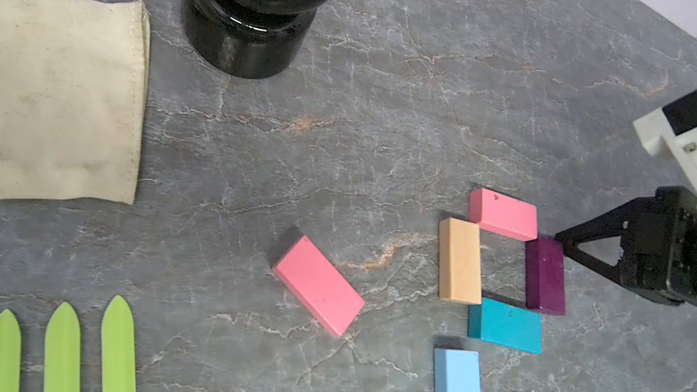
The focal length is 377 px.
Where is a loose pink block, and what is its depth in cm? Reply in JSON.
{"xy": [316, 286], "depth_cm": 24.5}
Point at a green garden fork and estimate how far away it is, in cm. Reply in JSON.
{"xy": [53, 384], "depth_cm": 19.4}
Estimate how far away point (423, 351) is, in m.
0.277
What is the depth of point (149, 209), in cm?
23.4
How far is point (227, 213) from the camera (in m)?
0.251
